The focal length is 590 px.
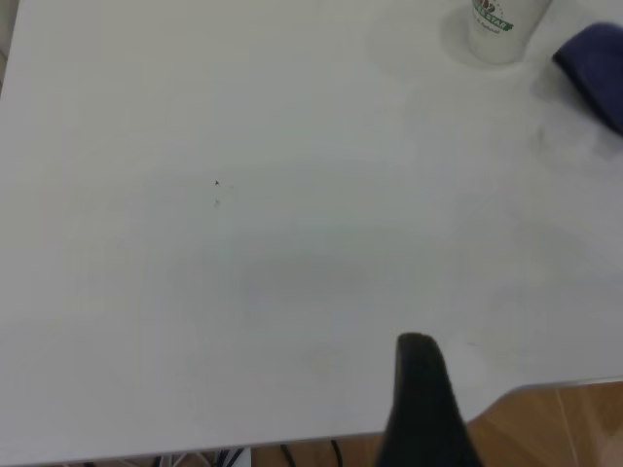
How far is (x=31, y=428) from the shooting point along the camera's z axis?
1.531 feet

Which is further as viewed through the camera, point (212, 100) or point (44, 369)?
point (212, 100)

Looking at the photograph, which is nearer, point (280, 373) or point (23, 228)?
point (280, 373)

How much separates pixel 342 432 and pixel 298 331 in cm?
8.7

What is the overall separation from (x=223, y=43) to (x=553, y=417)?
991 mm

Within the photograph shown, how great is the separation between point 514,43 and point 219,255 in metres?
0.342

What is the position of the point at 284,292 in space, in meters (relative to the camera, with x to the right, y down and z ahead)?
(-0.028, 0.044, 0.505)

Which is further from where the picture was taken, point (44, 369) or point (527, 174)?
point (527, 174)

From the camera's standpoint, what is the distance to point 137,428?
46.3 centimetres

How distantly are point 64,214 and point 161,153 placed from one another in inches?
4.05

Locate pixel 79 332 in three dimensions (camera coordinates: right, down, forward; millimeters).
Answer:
(-198, 76, 498)

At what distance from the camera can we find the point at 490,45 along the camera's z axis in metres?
0.580

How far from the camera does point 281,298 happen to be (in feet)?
1.652

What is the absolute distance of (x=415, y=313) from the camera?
1.617 feet

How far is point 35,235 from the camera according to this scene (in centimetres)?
53.7

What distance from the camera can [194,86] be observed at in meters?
0.602

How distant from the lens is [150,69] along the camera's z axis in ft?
2.011
